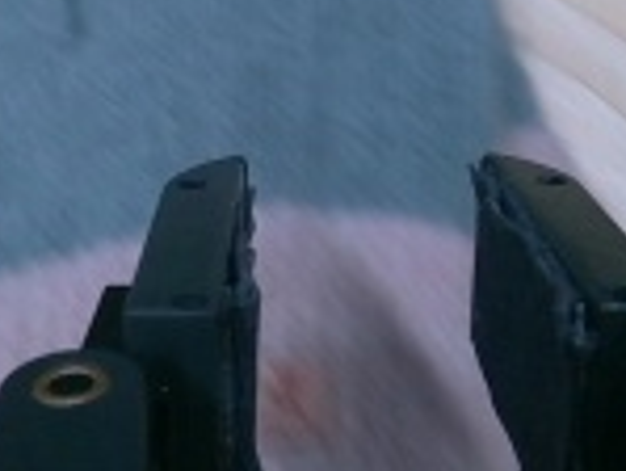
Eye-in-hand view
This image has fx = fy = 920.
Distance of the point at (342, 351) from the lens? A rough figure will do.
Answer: approximately 0.16 metres
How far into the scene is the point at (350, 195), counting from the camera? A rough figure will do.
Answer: approximately 0.17 metres
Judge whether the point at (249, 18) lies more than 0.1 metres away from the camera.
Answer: yes
